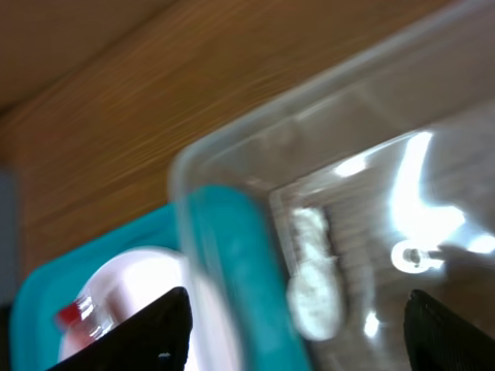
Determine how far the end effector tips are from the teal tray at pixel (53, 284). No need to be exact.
Approximately 37 centimetres.
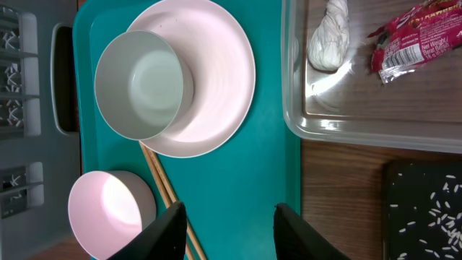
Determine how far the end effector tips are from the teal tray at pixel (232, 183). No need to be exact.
Approximately 19 centimetres.
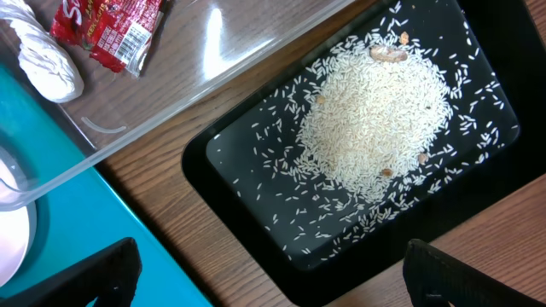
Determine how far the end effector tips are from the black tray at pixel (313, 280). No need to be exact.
Approximately 21 centimetres.
